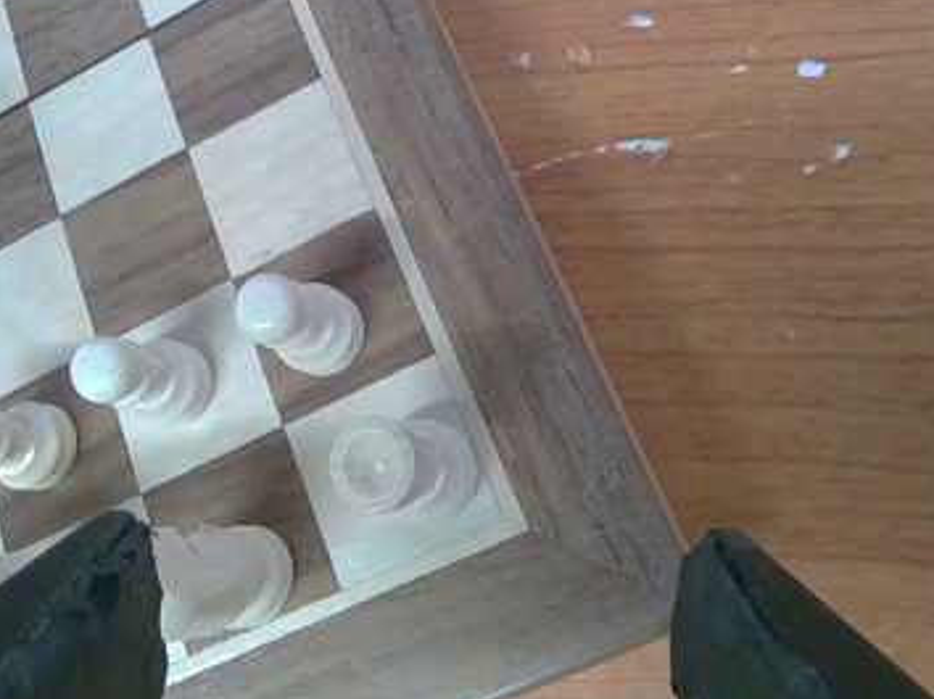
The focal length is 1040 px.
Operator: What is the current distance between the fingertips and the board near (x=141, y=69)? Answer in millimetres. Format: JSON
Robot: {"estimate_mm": 146}
